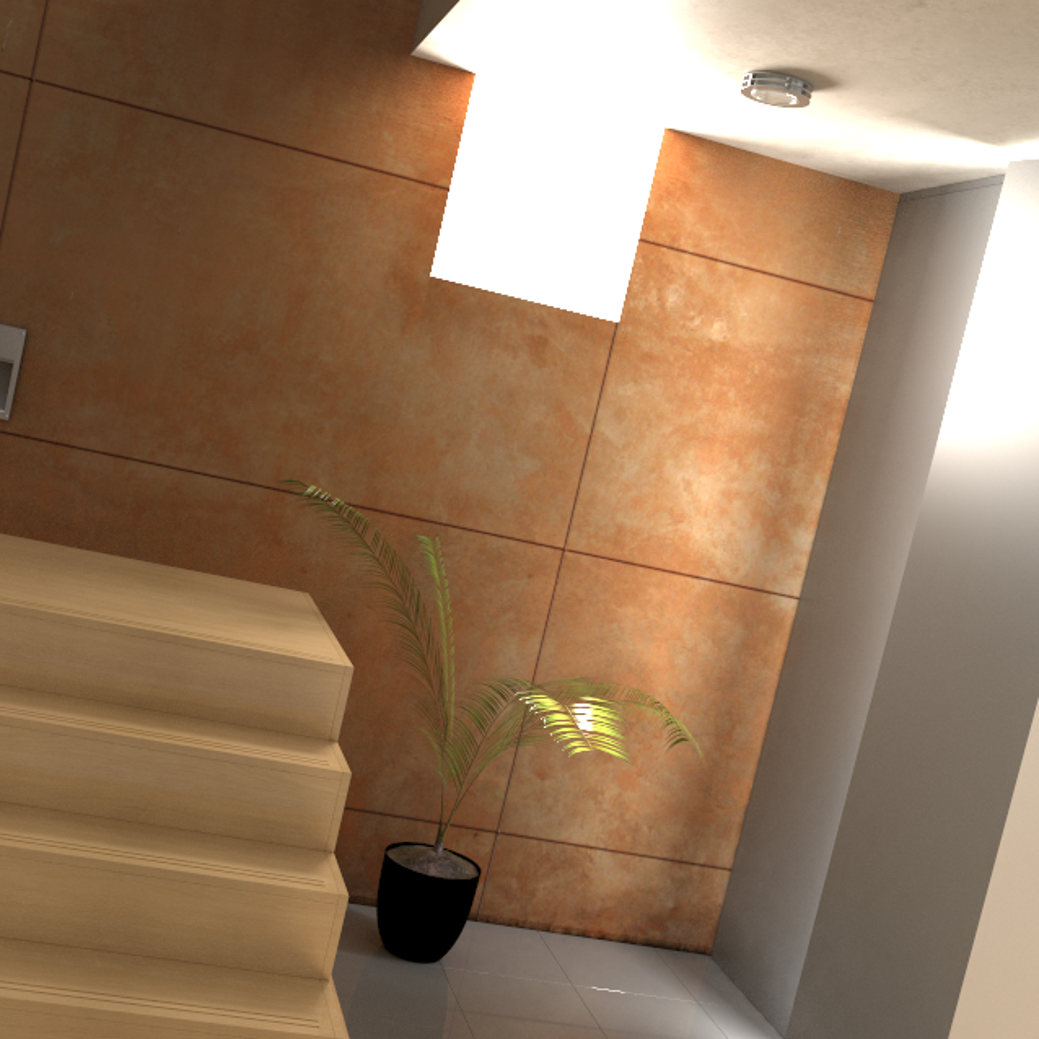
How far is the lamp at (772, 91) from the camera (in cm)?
358.3
